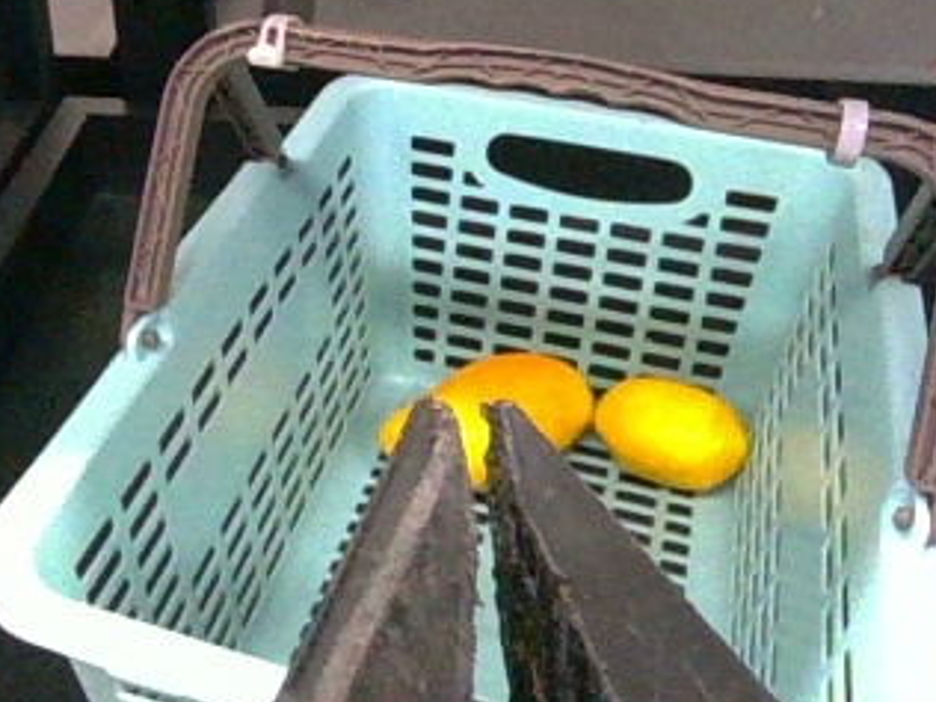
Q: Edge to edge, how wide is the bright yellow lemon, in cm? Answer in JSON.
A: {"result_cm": 5.5}
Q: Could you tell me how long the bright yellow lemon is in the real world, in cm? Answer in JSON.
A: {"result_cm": 8.2}
